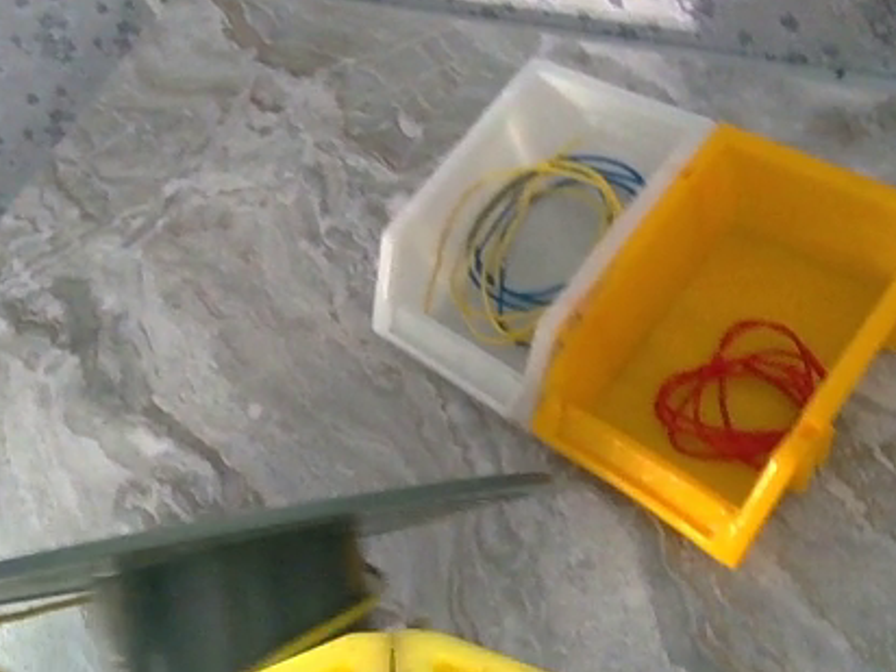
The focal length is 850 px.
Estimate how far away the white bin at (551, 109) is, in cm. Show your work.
Physical size ~ 18.4 cm
Edges: (431, 368), (607, 85)
Size in pixels = sqrt((607 - 431)**2 + (368 - 85)**2) = 333 px
Depth = focal length * physical size / size in pixels = 850 * 18.4 / 333 = 47.0 cm
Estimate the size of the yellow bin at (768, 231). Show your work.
Physical size ~ 18.2 cm
Edges: (625, 490), (848, 171)
Size in pixels = sqrt((848 - 625)**2 + (490 - 171)**2) = 389 px
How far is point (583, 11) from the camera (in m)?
0.61
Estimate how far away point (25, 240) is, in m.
0.73
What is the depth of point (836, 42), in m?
0.51
